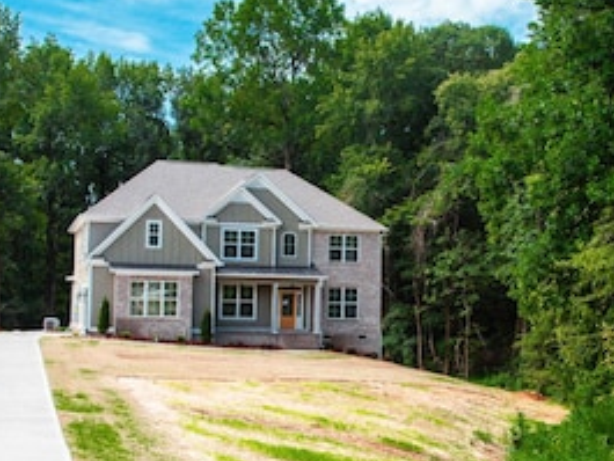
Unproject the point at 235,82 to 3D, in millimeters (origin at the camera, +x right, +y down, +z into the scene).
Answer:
(-4375, -9034, 58417)

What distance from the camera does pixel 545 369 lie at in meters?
32.4

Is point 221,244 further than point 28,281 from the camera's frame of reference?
No

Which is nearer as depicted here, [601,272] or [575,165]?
[575,165]

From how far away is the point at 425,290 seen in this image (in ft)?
145

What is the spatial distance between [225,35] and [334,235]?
79.6ft

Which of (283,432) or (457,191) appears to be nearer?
(283,432)

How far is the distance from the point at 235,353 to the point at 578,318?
37.0ft

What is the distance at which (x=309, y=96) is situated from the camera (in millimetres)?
57174

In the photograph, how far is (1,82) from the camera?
51.0 metres

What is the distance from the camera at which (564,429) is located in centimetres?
1669

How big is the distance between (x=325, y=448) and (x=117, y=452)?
3.72 meters

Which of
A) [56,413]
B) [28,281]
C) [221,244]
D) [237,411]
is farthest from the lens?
[28,281]

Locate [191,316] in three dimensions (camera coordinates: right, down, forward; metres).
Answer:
(-4.32, 3.23, 35.19)

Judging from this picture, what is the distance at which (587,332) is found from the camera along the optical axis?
98.7ft

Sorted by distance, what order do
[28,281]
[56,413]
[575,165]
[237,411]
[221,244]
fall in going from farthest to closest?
1. [28,281]
2. [221,244]
3. [575,165]
4. [237,411]
5. [56,413]

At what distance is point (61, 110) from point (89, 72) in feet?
12.3

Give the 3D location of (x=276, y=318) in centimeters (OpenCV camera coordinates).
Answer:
(-119, 354, 3748)

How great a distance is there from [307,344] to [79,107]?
888 inches

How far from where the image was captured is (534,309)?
32.4 meters

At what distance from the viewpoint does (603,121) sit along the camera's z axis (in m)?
21.5

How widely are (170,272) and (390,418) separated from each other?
18.4m

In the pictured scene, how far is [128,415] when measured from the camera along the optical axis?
1383cm
